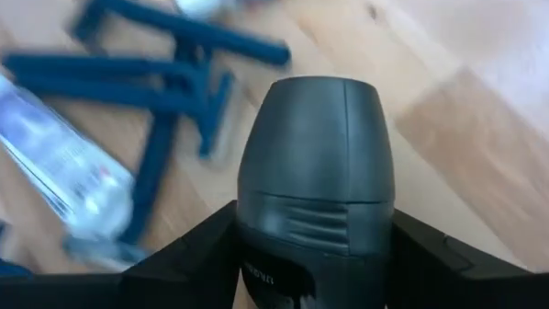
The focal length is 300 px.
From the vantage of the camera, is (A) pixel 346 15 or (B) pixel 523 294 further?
(A) pixel 346 15

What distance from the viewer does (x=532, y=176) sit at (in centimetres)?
11.9

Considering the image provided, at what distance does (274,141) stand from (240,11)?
0.11m

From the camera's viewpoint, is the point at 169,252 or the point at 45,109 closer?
the point at 169,252

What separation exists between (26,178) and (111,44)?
7.9 centimetres

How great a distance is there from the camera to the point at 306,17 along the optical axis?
150mm

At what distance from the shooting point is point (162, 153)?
135 millimetres

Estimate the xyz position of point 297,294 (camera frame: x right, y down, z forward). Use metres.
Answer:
(0.006, 0.033, 0.071)

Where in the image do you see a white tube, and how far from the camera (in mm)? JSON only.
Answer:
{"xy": [58, 161], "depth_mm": 132}

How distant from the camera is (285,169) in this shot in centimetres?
7.4

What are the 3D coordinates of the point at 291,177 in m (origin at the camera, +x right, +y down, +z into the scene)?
(0.004, 0.006, 0.073)

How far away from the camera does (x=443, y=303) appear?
0.06 m

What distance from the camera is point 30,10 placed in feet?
0.56

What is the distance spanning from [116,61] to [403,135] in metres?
0.14

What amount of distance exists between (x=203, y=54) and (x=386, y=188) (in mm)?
108

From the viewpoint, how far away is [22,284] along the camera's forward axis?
0.04 metres

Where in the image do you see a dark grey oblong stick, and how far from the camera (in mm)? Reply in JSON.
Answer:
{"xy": [315, 178], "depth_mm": 72}

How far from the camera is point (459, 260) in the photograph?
61 millimetres

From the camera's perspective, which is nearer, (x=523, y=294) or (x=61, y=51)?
(x=523, y=294)
